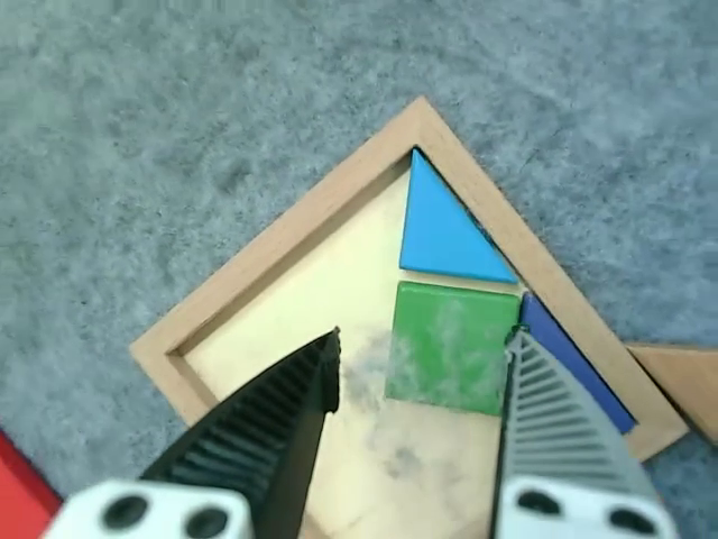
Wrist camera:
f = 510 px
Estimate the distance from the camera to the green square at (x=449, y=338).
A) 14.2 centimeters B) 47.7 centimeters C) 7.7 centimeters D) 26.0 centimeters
A
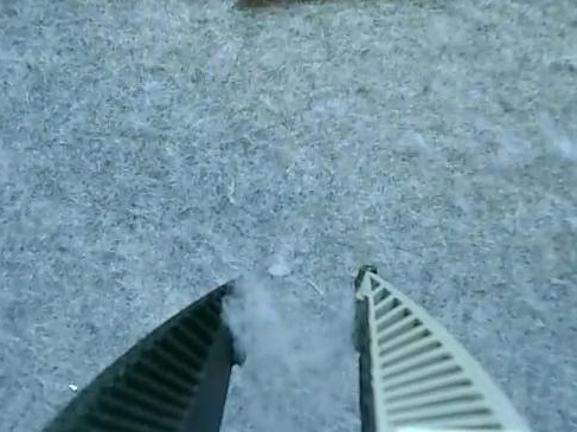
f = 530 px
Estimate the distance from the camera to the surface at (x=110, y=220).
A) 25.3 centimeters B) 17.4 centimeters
B
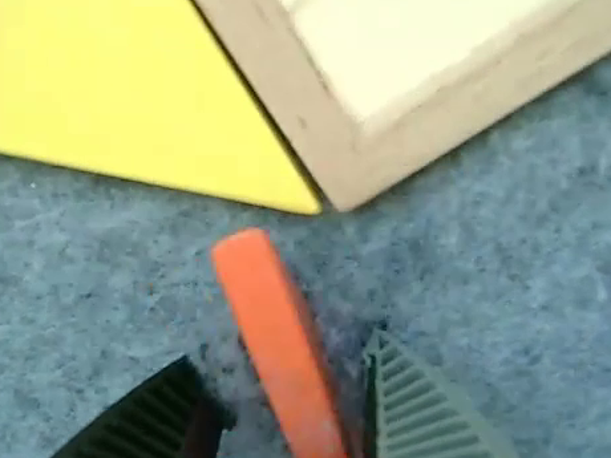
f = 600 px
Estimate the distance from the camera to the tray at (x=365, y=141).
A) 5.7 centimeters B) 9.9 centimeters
B
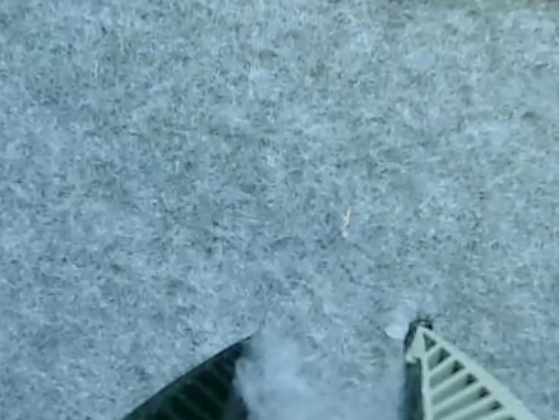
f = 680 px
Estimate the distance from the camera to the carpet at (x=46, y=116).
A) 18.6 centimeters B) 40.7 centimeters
A
